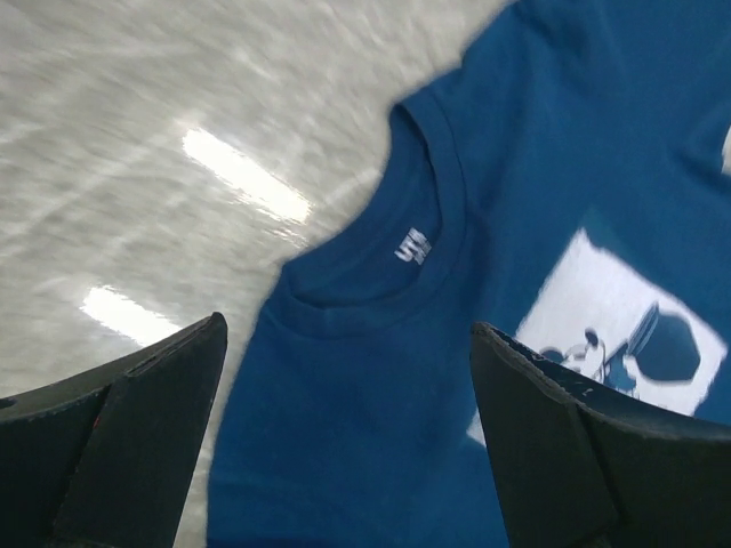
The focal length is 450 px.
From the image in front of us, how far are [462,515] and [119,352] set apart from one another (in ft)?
0.88

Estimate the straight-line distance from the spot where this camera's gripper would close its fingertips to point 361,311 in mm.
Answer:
154

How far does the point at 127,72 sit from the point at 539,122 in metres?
0.28

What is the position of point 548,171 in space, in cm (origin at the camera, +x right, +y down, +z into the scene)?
(13.6, -7.7, 32.7)

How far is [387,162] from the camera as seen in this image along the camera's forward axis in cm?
30.5

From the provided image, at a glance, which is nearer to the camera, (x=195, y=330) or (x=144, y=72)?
(x=195, y=330)

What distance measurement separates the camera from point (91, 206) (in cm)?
26.9

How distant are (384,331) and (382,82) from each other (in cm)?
16.9

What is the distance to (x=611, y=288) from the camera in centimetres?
34.9

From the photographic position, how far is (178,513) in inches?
4.55

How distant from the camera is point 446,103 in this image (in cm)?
31.1

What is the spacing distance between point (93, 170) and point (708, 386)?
49.6 centimetres

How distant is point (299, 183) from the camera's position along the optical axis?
0.967ft

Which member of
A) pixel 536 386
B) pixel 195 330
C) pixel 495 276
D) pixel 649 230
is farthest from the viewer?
pixel 649 230

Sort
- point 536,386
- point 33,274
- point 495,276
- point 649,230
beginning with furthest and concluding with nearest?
point 649,230
point 495,276
point 33,274
point 536,386

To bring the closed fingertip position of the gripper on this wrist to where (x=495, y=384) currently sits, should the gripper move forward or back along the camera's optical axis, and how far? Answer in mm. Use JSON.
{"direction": "back", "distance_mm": 27}

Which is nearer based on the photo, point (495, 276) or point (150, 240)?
point (150, 240)

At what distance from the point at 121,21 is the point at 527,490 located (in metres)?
0.32

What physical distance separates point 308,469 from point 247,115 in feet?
0.78

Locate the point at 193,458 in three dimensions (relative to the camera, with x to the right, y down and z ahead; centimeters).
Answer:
(-4.8, 5.1, 12.4)

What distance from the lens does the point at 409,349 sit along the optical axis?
1.030ft

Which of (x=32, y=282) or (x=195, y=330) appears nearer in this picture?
(x=195, y=330)

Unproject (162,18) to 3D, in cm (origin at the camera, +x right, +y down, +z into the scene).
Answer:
(-12.3, -15.8, 27.1)

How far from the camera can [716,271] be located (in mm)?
370

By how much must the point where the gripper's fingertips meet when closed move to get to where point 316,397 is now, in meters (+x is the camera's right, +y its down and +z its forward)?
(-0.026, 0.064, 0.152)

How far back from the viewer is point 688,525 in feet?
0.18

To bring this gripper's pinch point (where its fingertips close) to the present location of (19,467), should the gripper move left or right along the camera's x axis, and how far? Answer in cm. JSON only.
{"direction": "left", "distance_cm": 4.3}
